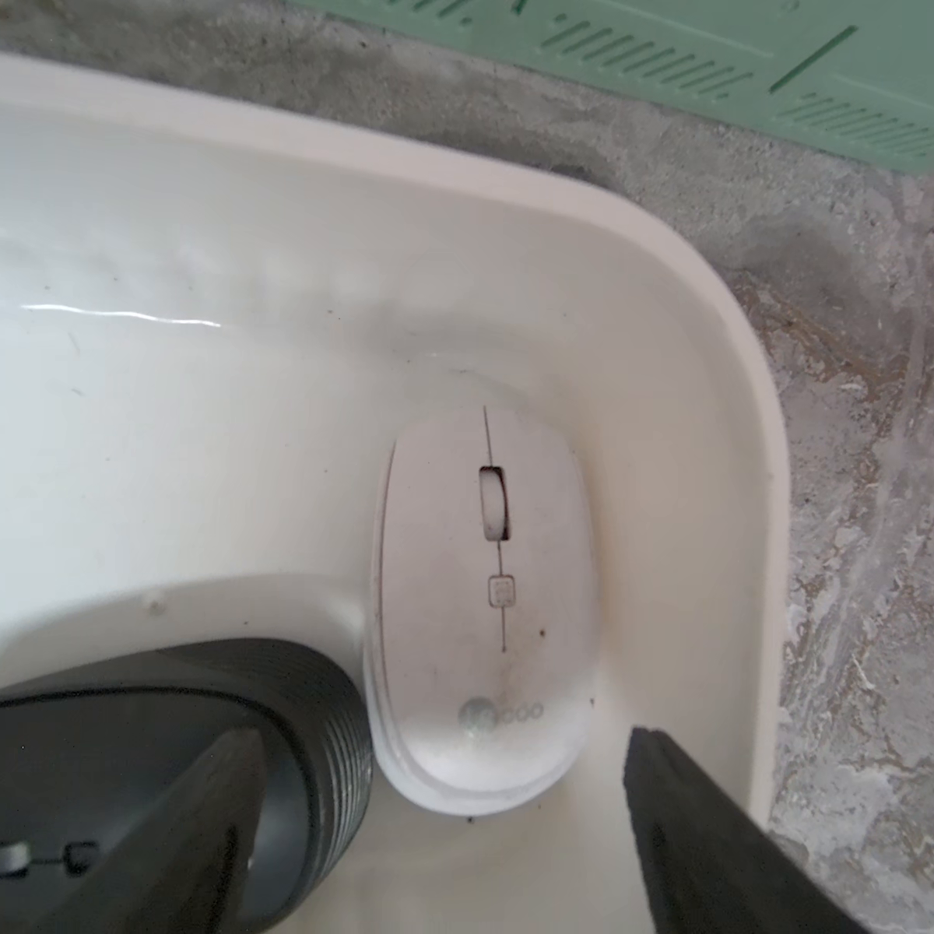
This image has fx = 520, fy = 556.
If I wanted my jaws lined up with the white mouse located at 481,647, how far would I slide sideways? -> 0.007 m right, roughly.
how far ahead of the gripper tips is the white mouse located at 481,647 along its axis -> 0.028 m ahead.
